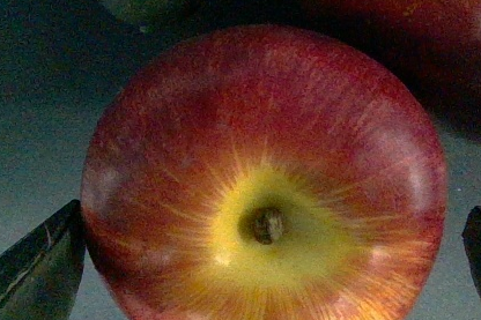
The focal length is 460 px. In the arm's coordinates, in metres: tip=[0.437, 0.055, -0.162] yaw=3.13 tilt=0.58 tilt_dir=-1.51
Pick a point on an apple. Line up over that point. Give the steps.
Apple: pixel (266, 199)
Where the gripper would land: (273, 220)
Offset right in the picture ≈ -0.002 m
Offset up in the picture ≈ 0.006 m
Picture right, in the arm's axes = (cos(yaw), sin(yaw)) = (cos(3.13), sin(3.13)) = (-1.000, 0.012)
Picture up, in the arm's axes = (-sin(yaw), cos(yaw)) = (-0.012, -1.000)
Move = offset right × picture right + offset up × picture up = -0.002 × (-1.000, 0.012) + 0.006 × (-0.012, -1.000) = (0.002, -0.006) m
Goal = tip + move = (0.437, 0.055) + (0.002, -0.006) = (0.439, 0.049) m
Length of the move = √(0.002² + (-0.006)²) = 0.006 m
Lined up already (within 0.02 m)? 0.006 < 0.02, so yes
